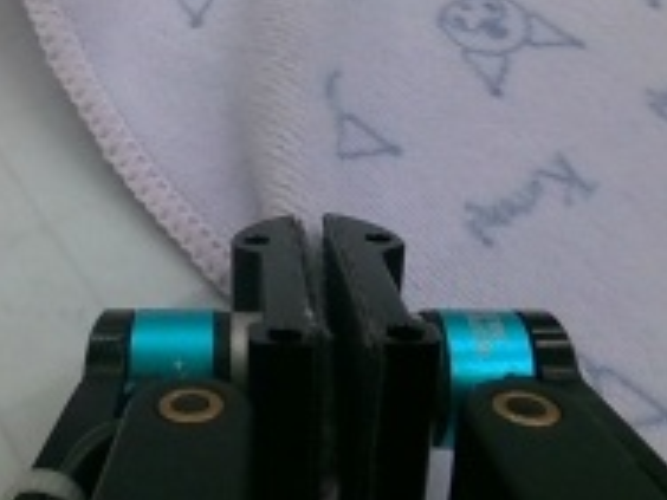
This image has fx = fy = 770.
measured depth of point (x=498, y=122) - 147 mm
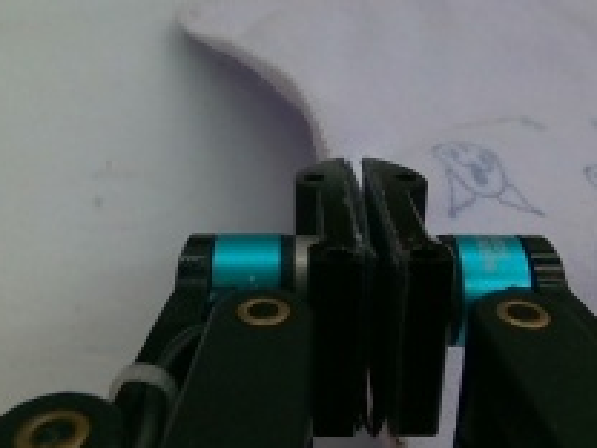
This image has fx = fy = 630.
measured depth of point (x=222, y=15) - 207 mm
